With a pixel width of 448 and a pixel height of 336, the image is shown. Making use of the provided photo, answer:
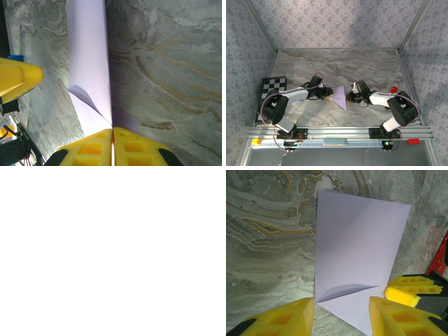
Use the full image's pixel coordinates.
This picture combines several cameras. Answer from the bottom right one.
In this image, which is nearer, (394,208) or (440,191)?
(394,208)

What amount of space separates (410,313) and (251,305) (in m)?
0.099

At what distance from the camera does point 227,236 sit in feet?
0.240

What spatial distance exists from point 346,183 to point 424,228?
24.9 cm

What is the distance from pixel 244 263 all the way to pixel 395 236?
186 millimetres

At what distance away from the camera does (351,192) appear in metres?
0.124

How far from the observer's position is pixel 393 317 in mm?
71

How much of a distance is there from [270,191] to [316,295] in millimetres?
94

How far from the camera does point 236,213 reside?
7.3cm

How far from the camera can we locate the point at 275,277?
0.098m

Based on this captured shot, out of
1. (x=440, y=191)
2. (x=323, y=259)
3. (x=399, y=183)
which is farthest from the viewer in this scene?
(x=440, y=191)

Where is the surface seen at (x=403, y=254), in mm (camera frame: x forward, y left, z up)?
(250, -120, -2)

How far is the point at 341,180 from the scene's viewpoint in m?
0.113

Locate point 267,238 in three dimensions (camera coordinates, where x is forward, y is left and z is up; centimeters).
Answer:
(8.7, 4.6, 0.9)

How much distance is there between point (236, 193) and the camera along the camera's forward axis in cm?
7.1

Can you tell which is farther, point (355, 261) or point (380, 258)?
point (380, 258)

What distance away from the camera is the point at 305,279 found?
116mm
